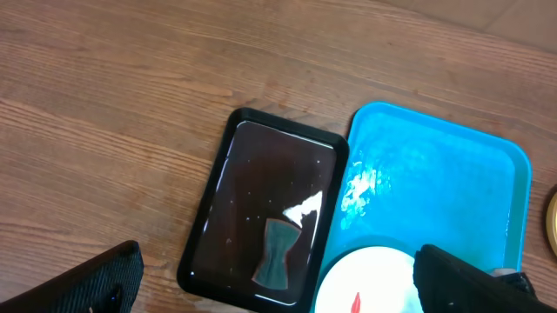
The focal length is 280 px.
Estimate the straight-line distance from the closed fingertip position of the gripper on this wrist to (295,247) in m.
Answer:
0.343

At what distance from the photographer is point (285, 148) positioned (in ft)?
1.474

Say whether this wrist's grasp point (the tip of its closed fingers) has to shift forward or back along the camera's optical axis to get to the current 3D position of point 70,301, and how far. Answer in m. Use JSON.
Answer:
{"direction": "back", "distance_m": 0.032}

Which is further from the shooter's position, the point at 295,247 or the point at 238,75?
the point at 238,75

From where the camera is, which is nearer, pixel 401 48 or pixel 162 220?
pixel 162 220

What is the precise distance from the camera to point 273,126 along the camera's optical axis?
45.2cm

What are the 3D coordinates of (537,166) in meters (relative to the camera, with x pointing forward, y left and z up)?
(0.473, -0.436, -0.016)

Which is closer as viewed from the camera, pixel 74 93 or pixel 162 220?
pixel 162 220

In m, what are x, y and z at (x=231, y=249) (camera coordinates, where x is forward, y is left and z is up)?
(0.416, 0.071, -0.137)

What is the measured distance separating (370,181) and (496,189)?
21.2cm

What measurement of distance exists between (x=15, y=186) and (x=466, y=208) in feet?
2.289

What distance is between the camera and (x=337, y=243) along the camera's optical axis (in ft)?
1.410

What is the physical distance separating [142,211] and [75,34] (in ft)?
1.067

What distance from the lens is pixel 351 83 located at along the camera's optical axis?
483 mm

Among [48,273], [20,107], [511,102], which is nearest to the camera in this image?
[48,273]

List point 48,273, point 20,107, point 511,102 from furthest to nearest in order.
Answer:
point 511,102 > point 20,107 > point 48,273

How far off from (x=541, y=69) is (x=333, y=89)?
391mm

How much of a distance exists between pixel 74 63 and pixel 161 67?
0.142 m

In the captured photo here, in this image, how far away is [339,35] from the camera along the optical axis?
50.0 centimetres

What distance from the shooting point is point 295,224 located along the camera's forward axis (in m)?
0.429

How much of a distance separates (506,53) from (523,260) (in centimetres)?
36.2

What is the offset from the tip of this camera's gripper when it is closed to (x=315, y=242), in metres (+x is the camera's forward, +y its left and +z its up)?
(0.329, -0.055, -0.094)

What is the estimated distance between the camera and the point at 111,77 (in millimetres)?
460

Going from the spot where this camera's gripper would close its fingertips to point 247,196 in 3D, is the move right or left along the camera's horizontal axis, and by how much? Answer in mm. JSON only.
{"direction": "left", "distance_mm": 48}

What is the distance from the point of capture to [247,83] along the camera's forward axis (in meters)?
0.472

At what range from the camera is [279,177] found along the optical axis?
1.446ft

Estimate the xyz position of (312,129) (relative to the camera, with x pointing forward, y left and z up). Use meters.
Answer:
(0.450, -0.051, 0.043)
